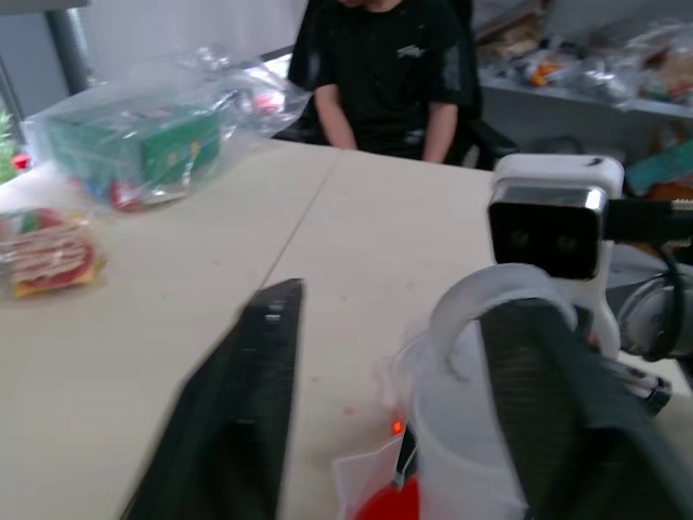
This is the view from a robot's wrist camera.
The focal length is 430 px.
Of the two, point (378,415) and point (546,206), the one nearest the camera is point (546,206).
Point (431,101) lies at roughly 104.5 centimeters from the camera.
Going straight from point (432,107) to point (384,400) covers 90.5 centimeters.
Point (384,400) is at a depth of 31.2 centimeters.
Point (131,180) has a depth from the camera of 45.8 centimeters.
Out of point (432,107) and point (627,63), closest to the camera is point (432,107).
